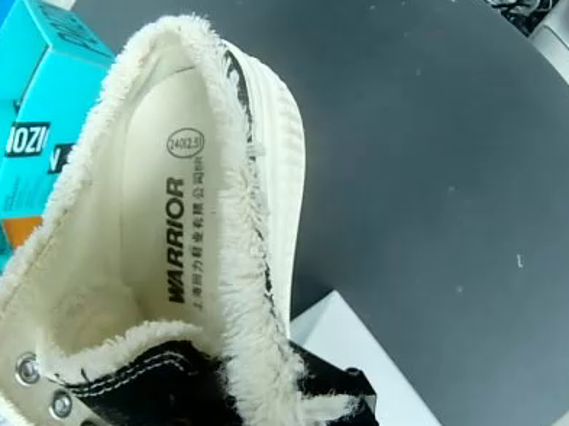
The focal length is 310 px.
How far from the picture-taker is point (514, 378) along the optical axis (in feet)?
0.794

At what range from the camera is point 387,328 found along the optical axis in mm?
294

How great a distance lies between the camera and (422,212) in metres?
0.282

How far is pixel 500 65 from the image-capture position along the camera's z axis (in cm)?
24.4

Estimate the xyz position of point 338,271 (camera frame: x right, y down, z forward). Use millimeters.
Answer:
(56, 60, 310)

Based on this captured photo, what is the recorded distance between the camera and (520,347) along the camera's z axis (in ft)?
0.796

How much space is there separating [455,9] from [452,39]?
0.047m

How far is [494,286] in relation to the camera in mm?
257

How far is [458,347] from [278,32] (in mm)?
408

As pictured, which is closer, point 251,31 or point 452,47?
point 452,47

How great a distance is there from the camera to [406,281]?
28.8cm

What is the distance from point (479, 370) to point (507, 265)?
121mm

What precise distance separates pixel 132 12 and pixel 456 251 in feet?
1.938

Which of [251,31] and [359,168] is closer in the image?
[359,168]

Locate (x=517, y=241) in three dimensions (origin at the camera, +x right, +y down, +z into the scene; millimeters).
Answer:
(241, 24, 248)

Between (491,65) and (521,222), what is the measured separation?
16.9cm

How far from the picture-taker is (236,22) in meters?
0.336

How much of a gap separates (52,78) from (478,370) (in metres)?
0.609

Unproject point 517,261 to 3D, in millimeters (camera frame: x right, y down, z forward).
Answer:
(244, 45, 248)

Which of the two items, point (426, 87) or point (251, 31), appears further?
point (251, 31)

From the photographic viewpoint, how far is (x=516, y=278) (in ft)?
0.815
